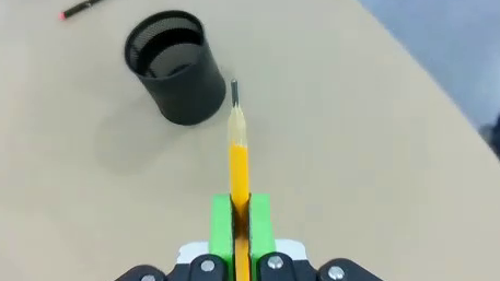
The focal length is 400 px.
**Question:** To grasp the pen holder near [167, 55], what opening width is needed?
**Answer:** 2.9 in.

